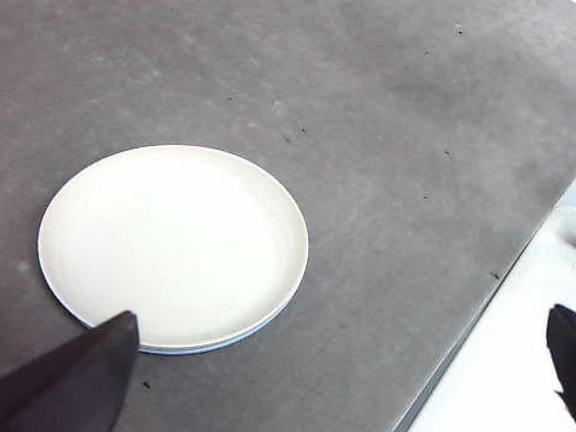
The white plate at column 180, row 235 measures 20.9 cm across.
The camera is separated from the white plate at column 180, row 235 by 47.5 cm.
